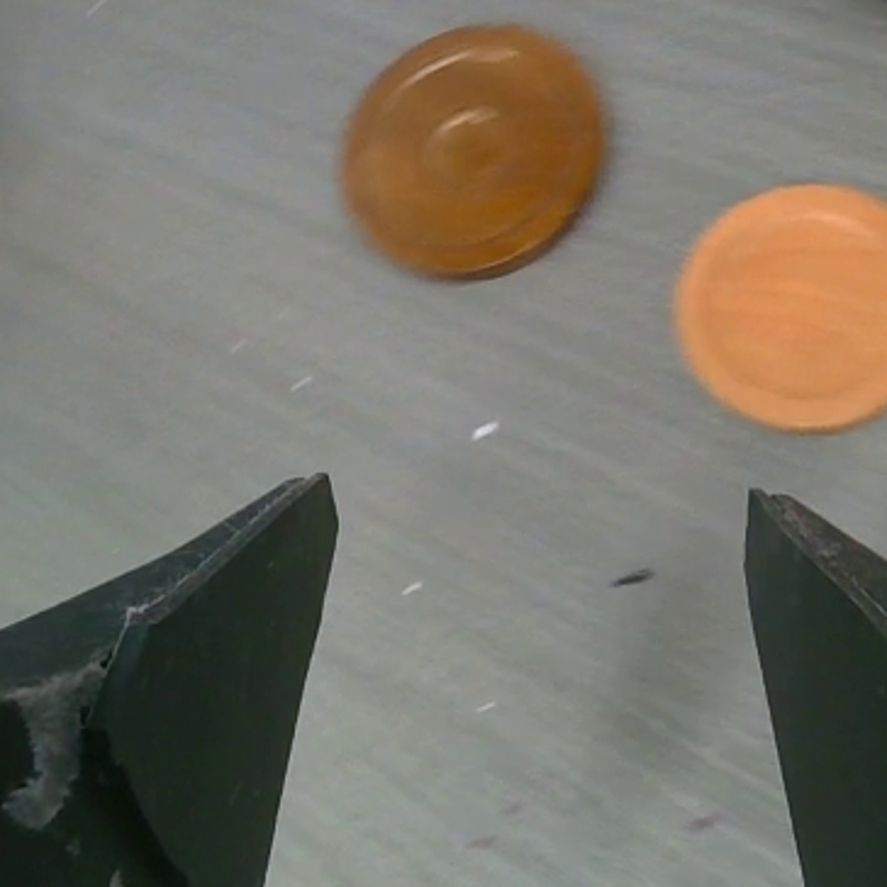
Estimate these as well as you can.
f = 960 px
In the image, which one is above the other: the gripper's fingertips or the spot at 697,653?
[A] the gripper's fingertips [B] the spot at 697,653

A

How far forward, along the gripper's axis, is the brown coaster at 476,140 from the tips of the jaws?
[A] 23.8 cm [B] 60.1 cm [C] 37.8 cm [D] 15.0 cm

A

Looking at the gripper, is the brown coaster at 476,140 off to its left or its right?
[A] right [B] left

B

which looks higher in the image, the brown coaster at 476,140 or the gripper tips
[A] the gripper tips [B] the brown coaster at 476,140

B

